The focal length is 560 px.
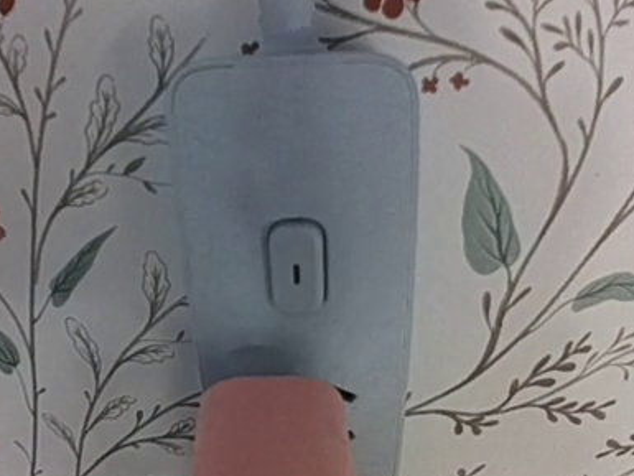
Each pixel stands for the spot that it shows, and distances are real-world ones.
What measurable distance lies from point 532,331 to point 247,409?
8.5 centimetres

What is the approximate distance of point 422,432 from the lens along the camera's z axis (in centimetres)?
15.4

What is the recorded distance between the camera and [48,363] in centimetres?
14.4

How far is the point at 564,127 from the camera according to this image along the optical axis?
0.121 meters

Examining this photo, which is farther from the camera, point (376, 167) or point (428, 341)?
point (428, 341)

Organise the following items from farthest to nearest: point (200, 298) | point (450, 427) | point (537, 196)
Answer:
point (450, 427) → point (537, 196) → point (200, 298)

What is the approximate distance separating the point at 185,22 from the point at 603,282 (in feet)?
0.397

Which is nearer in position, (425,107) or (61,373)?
(425,107)

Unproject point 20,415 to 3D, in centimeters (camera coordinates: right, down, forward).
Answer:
(-9.2, 5.6, 15.2)

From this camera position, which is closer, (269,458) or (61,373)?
(269,458)

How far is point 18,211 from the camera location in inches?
4.98

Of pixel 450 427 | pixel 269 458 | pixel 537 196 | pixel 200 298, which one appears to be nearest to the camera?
pixel 269 458

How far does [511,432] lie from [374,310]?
80 mm

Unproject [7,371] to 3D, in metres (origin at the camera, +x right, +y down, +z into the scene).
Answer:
(-0.091, 0.040, 0.145)

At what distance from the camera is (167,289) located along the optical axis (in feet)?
0.443

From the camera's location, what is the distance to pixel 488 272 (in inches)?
5.28

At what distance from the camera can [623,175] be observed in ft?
0.409

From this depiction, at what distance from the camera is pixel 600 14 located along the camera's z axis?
110 mm

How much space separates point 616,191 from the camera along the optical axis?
0.127m

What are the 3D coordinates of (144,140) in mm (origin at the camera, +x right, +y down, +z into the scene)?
(-39, -22, 121)

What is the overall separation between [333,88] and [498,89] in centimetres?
4.7

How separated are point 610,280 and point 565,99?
0.051 metres

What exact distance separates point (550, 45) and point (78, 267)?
0.125 metres
